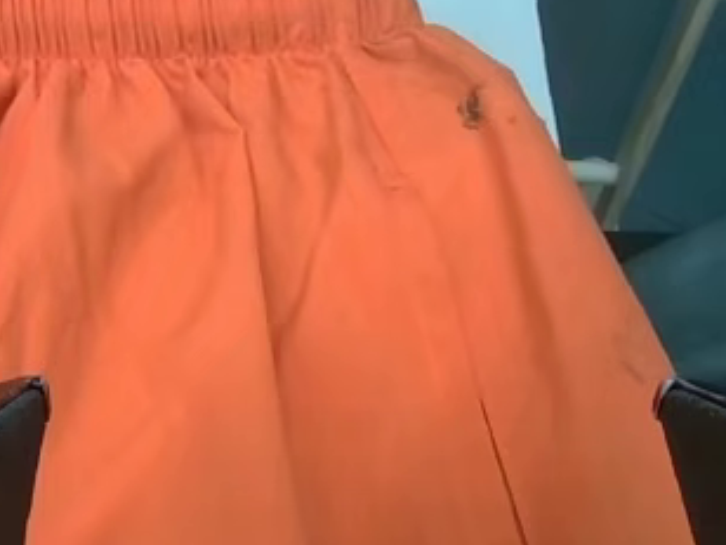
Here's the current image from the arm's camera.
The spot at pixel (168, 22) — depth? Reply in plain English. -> I'd estimate 22.2 cm.
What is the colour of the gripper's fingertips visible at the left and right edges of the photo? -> Black or very dark.
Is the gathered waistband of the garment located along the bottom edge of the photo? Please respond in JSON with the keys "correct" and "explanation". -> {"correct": false, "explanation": "The gathered waistband is along the top edge of the photo, not the bottom."}
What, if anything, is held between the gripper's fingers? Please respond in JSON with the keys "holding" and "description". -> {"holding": null, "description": "The two fingers are wide apart at the left and right edges, and nothing appears to be gripped between them."}
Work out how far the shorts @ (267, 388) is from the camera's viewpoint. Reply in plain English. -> Estimated at 16.5 cm.
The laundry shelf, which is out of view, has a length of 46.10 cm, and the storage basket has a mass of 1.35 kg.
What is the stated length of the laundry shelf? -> The stated length of the laundry shelf is 46.10 cm.
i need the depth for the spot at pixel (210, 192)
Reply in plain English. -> Close to 19.5 cm.
